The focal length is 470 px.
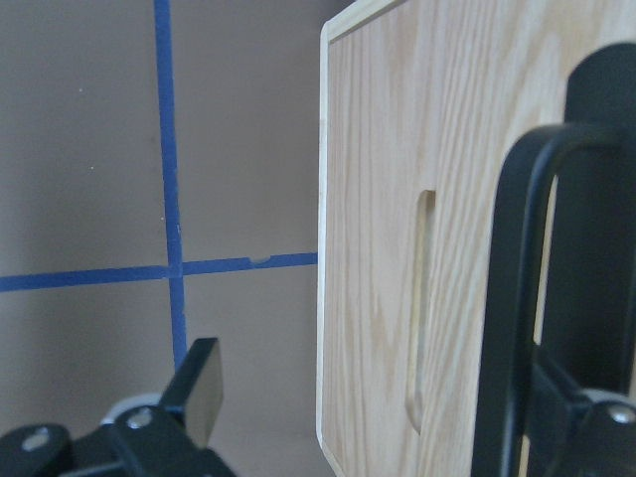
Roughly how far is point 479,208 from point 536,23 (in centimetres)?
6.9

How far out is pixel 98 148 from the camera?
30.4 cm

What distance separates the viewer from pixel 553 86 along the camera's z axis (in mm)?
154

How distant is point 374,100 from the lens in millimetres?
269

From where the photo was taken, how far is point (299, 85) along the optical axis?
34.2 cm

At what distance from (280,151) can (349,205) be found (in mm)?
75

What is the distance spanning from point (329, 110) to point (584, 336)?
0.789 feet

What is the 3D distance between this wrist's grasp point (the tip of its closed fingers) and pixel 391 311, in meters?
0.105

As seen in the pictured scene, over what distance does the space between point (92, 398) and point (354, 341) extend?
0.193m

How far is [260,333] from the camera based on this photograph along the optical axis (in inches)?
14.47

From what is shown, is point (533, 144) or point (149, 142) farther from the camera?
point (149, 142)

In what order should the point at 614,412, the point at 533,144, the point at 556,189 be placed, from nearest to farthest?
the point at 614,412, the point at 533,144, the point at 556,189

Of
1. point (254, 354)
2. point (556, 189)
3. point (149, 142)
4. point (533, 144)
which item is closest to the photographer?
point (533, 144)

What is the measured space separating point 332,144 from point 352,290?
0.105 metres

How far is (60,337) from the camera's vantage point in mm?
317

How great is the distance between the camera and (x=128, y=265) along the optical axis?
1.062 feet

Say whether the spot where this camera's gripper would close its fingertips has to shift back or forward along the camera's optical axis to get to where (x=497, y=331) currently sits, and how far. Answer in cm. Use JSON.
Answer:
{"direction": "back", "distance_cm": 2.7}

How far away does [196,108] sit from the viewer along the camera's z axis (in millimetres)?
320

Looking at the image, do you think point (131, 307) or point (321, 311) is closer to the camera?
point (131, 307)

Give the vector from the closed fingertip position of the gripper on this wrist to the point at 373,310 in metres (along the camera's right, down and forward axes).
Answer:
(0.017, 0.006, 0.122)

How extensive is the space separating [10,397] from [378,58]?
1.067 feet

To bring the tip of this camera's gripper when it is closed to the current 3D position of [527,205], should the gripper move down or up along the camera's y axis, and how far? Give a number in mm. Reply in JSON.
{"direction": "up", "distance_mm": 47}

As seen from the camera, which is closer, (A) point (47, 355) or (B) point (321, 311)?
(A) point (47, 355)

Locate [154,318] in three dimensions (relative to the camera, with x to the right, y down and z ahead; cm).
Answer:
(-12.4, 5.9, 33.7)

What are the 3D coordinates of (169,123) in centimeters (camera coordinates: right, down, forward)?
(-10.7, -7.7, 31.6)

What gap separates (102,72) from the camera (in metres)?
0.296

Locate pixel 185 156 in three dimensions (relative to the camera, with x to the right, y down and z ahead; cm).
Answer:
(-9.8, -5.6, 32.4)
